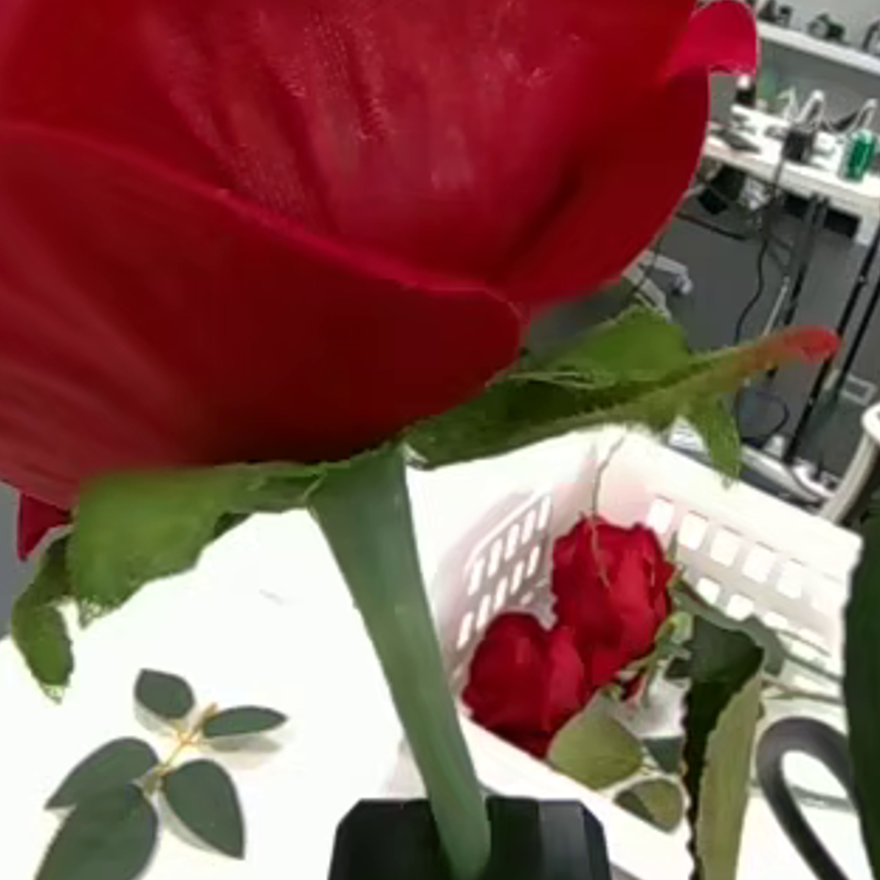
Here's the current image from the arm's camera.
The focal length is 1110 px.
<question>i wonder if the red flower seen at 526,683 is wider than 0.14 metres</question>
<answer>no</answer>
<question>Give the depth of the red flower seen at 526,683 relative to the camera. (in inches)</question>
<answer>24.1 inches</answer>
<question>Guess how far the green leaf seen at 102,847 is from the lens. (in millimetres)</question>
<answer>512 millimetres</answer>
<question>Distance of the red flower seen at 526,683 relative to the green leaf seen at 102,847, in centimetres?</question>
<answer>22.8 centimetres</answer>
